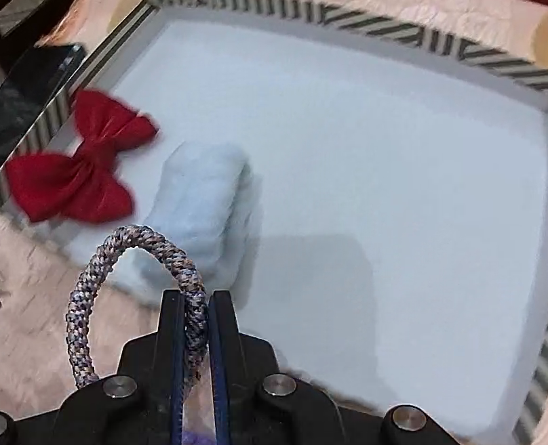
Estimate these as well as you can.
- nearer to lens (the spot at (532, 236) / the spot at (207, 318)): spot at (207, 318)
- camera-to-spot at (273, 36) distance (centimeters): 29.8
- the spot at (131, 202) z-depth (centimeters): 23.6
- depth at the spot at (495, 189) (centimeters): 22.5
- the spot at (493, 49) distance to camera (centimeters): 22.9
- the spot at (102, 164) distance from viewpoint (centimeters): 23.9
